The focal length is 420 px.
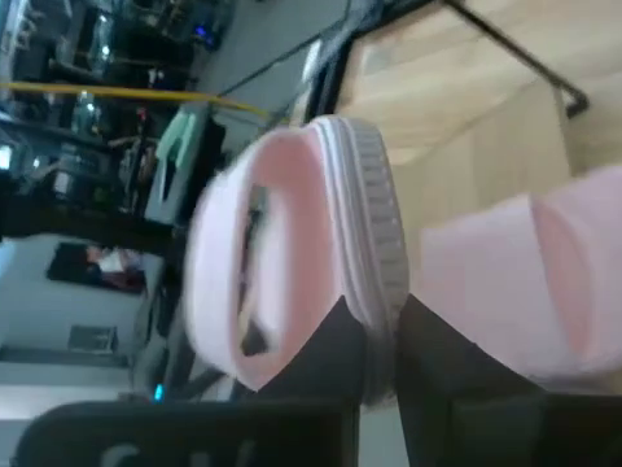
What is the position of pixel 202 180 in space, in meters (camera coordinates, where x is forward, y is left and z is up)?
(0.944, 0.237, 0.116)

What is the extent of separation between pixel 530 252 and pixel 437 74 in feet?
1.048

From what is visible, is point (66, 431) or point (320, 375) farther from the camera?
point (320, 375)

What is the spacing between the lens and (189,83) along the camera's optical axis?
635.1 cm

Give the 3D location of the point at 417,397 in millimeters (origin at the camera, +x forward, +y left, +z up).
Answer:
(77, -20, -31)

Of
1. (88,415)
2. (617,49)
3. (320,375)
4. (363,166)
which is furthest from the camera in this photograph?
(617,49)

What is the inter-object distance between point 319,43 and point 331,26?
8.662 ft

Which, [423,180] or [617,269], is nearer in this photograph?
[617,269]

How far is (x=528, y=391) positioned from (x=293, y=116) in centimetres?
83.2

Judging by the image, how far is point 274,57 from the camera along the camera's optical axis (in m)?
4.258

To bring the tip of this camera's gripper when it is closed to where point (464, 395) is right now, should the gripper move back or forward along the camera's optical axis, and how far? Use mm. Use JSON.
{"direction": "back", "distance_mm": 49}

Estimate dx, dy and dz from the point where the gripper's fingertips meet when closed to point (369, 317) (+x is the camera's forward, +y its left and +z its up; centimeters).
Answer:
(-2.1, 0.5, 0.2)

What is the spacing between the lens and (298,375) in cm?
6.4

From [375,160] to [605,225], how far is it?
16.7 cm

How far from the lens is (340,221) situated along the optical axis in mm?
96

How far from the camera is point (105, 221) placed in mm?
594

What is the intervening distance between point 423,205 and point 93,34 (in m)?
6.235

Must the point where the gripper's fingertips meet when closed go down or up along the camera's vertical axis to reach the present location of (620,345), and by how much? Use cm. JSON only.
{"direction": "down", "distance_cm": 3.4}

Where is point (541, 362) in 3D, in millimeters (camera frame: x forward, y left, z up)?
(200, -114, -64)

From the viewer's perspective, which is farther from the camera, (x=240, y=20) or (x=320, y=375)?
(x=240, y=20)

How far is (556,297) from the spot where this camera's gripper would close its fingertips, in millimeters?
139

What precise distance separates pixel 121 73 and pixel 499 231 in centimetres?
648.8

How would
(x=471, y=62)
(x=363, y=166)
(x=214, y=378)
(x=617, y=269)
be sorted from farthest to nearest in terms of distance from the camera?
(x=214, y=378) → (x=471, y=62) → (x=617, y=269) → (x=363, y=166)

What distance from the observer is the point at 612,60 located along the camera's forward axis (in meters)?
0.286

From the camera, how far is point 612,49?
0.288 meters

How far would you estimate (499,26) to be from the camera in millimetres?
395

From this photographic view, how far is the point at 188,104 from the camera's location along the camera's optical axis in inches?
38.43
